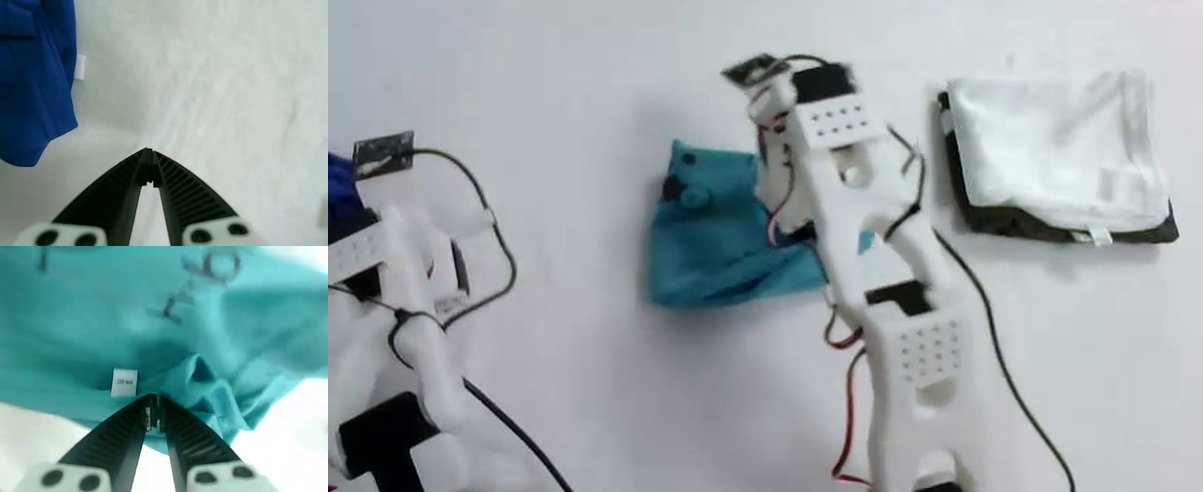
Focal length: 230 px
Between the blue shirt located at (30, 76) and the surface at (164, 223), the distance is 119 millimetres.
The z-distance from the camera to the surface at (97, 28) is 123 millimetres.
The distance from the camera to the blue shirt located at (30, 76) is 111 millimetres.
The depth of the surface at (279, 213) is 152 millimetres.
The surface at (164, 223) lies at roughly 157 millimetres from the camera.
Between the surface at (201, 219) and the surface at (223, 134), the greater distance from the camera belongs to the surface at (223, 134).
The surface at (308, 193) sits 147 millimetres from the camera.
